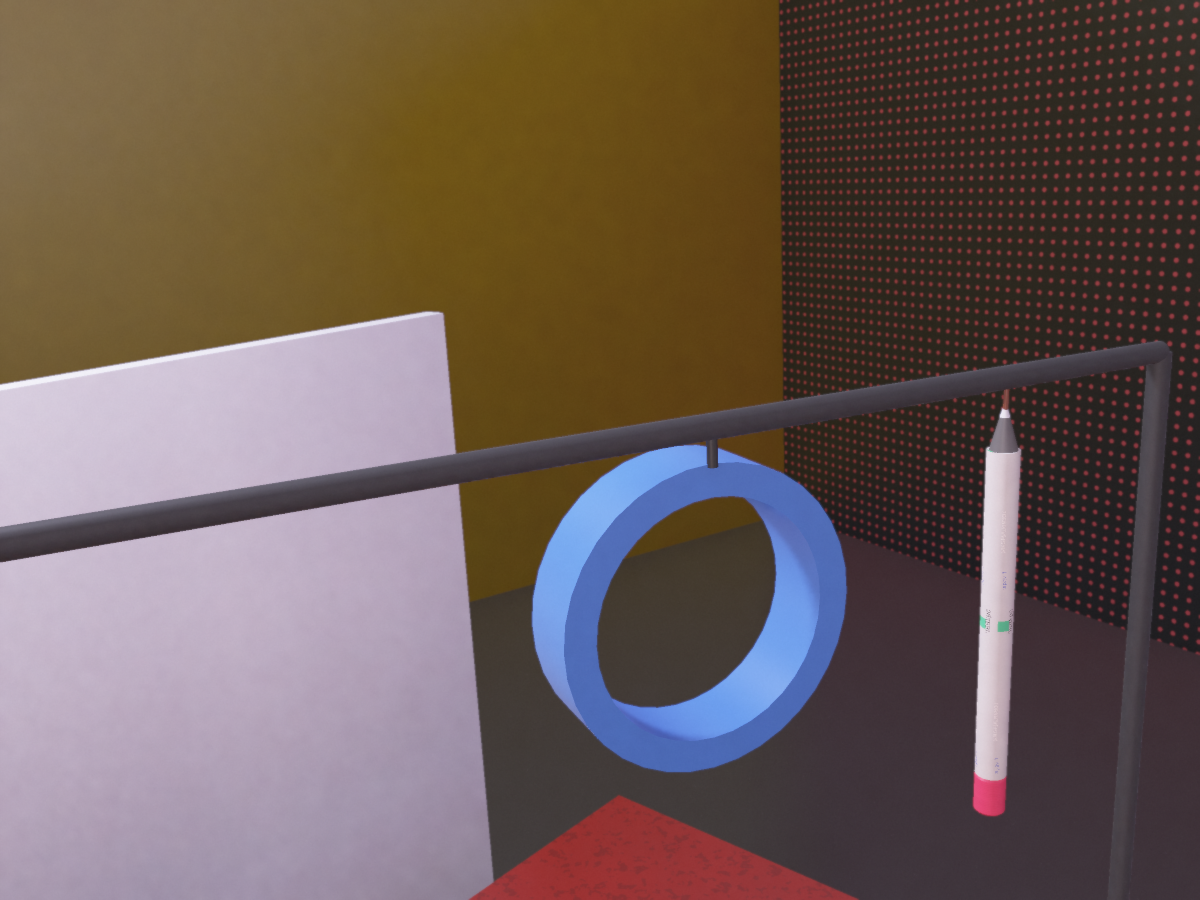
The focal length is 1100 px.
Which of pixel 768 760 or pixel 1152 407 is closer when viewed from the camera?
pixel 1152 407

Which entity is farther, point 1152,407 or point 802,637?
point 1152,407

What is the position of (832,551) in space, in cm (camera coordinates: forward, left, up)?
(33.8, -7.2, -3.1)

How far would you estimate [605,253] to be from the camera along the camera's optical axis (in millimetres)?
3710

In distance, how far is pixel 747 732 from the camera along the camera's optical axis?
0.339m

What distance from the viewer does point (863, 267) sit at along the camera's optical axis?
3802 millimetres

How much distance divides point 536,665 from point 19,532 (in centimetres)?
300.1

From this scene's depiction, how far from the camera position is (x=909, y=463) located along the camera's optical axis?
3787 millimetres

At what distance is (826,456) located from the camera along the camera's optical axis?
13.546 ft

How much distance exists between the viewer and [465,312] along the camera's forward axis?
3.468 meters

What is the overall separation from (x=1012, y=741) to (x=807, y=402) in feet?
8.516

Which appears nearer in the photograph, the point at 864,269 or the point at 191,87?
the point at 191,87

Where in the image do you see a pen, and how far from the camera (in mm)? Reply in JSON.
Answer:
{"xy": [996, 617], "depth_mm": 370}

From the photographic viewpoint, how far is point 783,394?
426.9cm

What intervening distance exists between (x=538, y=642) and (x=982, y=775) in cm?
17.5

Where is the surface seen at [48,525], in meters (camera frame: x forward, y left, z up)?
(0.241, 0.121, -0.017)

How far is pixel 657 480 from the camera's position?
309 millimetres

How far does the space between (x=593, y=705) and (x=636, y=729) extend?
0.057 ft
